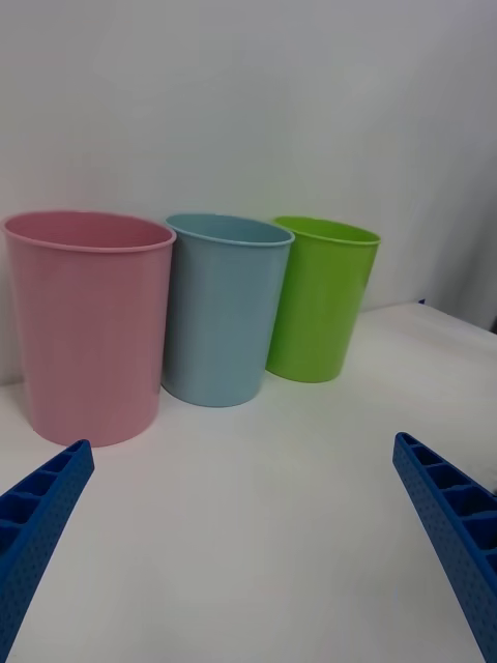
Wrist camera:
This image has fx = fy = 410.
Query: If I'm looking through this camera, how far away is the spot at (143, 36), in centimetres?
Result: 45.3 cm.
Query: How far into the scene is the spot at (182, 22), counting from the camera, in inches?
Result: 18.6 in.
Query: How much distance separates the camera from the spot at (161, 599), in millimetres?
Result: 306 mm.
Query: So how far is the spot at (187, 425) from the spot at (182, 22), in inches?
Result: 18.8 in.
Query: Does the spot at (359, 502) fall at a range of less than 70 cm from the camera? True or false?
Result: True.
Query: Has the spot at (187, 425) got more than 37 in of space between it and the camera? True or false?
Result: False.
